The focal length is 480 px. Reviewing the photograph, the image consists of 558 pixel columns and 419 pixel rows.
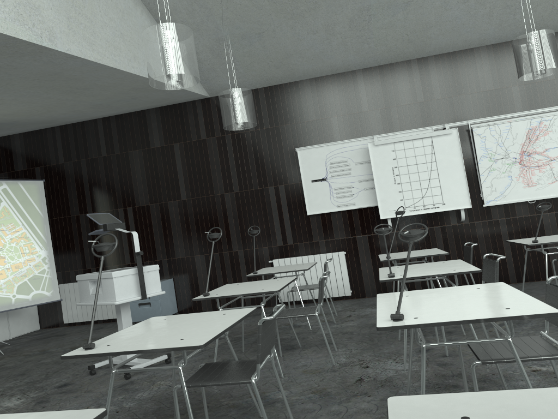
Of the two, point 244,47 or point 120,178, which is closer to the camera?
point 244,47

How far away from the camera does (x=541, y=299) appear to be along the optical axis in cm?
526

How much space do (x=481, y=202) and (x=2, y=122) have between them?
21.9ft

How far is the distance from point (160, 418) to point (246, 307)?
104 centimetres

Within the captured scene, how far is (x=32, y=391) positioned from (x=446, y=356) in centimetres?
346

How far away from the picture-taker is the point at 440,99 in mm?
6733

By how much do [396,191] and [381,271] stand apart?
9.16ft

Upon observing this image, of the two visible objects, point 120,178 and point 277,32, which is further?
point 120,178

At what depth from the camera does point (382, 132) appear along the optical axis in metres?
6.86

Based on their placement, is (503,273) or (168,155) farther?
(168,155)

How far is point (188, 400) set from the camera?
219cm

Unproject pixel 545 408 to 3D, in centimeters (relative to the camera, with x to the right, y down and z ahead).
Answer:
(56, 42, 102)

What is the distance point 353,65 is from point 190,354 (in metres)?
5.52

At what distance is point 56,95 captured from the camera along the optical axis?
17.9ft

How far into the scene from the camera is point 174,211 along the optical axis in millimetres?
7444

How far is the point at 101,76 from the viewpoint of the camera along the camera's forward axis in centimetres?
487

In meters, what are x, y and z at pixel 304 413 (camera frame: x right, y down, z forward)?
(0.15, 1.23, 2.91)

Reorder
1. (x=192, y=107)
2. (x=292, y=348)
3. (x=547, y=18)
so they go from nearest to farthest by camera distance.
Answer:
(x=292, y=348) → (x=547, y=18) → (x=192, y=107)

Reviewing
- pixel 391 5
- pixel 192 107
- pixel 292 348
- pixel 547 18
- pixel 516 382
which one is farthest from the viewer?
pixel 192 107

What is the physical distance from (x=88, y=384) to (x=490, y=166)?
5429 mm

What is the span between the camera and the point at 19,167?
8.02 metres

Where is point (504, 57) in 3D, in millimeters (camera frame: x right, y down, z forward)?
(3078, -2080, 6600)

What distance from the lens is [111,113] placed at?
295 inches
